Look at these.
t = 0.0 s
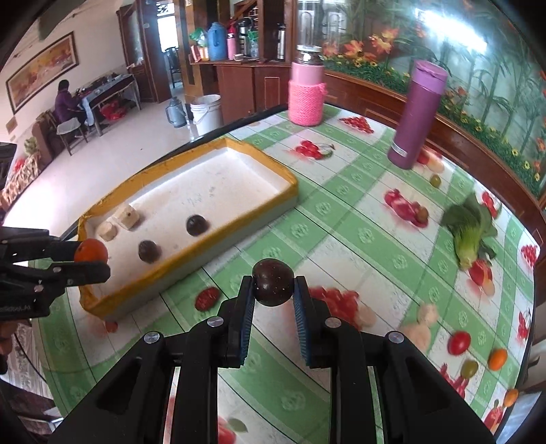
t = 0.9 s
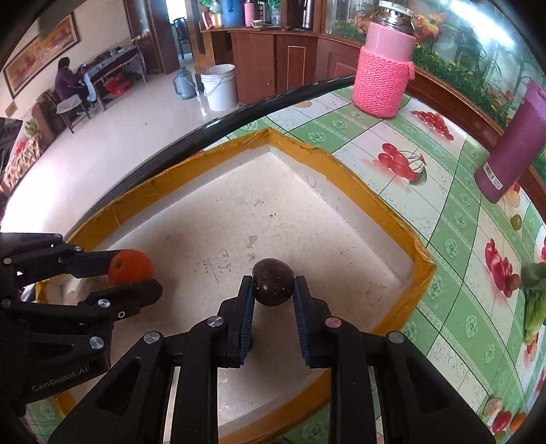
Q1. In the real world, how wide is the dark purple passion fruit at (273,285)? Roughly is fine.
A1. About 2 centimeters.

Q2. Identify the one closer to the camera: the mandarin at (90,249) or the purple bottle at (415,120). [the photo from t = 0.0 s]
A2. The mandarin is nearer.

